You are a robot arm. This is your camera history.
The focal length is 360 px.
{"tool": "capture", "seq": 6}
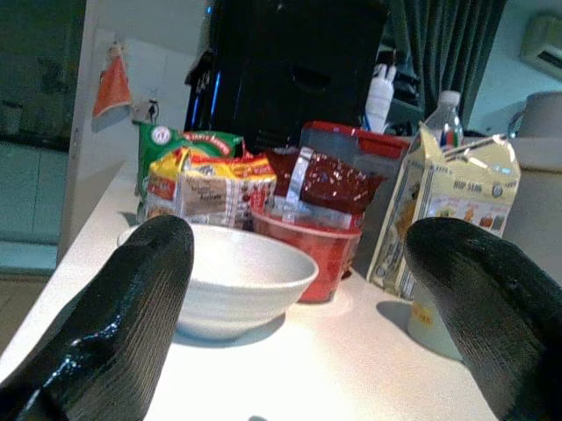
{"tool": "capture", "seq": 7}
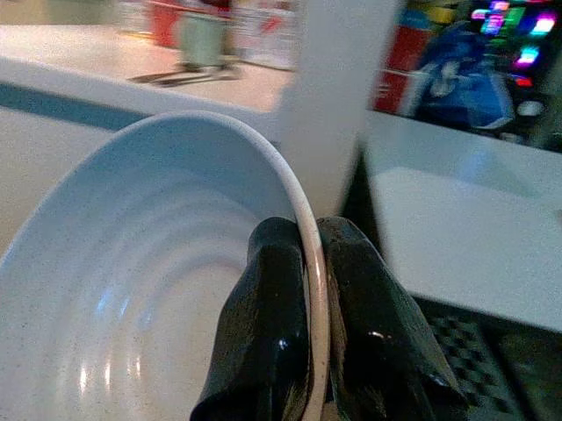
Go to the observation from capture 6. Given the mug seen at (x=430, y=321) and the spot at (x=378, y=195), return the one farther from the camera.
The spot at (x=378, y=195) lies farther out.
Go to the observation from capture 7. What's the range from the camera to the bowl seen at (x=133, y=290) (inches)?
The depth is 6.3 inches.
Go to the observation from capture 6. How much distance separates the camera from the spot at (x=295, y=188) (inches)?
Roughly 19.0 inches from the viewpoint.
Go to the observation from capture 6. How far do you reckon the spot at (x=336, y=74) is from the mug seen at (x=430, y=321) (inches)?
Looks like 17.3 inches.
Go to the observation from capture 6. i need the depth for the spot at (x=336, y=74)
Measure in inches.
It's about 24.1 inches away.
